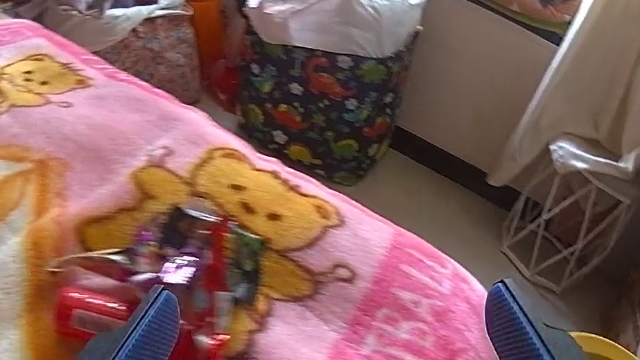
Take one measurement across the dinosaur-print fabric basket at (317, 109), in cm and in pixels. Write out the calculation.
Physical size ≈ 50.8 cm
Opposite edges: (239, 107), (399, 107)
Size in the image = 399 - 239 = 160 px
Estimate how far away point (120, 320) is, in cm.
22.3
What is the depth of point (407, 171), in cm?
154.1
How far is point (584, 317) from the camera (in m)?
1.15
